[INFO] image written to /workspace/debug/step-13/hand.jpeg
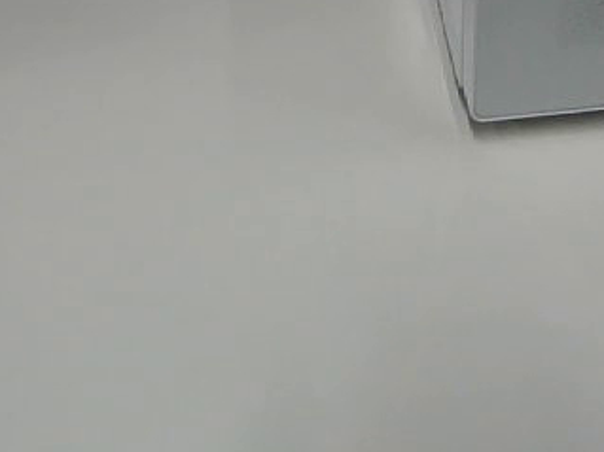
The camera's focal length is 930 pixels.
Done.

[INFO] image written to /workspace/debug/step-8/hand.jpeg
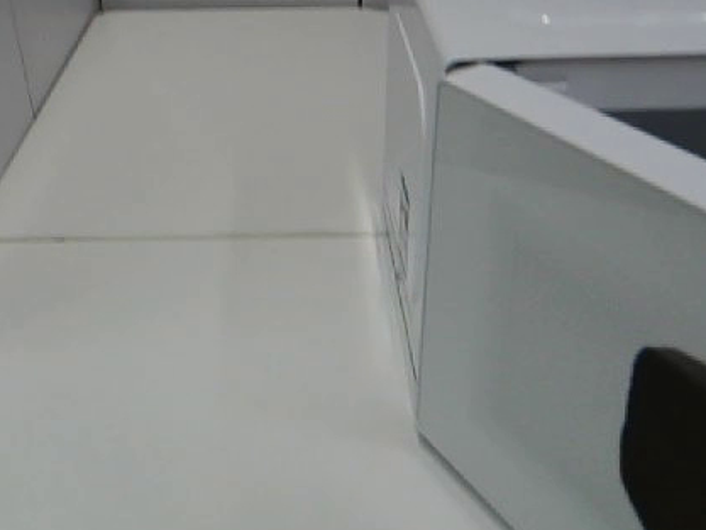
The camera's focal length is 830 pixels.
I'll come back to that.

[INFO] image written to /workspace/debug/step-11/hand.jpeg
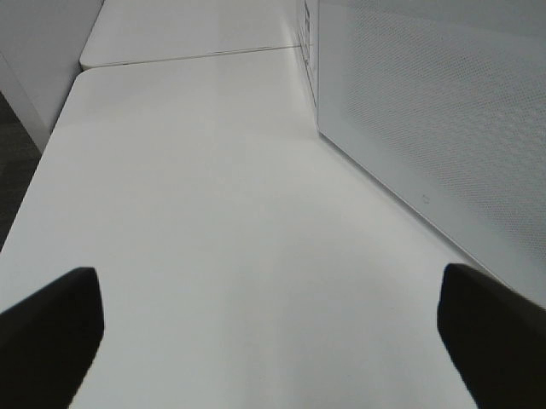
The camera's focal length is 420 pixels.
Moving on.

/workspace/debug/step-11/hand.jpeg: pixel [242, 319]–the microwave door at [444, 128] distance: 23.9 centimetres
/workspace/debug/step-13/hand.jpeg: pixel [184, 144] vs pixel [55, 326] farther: pixel [184, 144]
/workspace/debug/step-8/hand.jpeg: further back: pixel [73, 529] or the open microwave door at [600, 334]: pixel [73, 529]
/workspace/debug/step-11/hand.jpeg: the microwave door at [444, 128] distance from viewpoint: 34.8 centimetres
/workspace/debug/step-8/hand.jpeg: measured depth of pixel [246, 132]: 88.0 centimetres
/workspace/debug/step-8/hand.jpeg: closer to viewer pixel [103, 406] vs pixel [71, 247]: pixel [103, 406]
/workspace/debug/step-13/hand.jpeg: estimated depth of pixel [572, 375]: 41.3 centimetres
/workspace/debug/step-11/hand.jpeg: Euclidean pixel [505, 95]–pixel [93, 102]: 54.3 centimetres
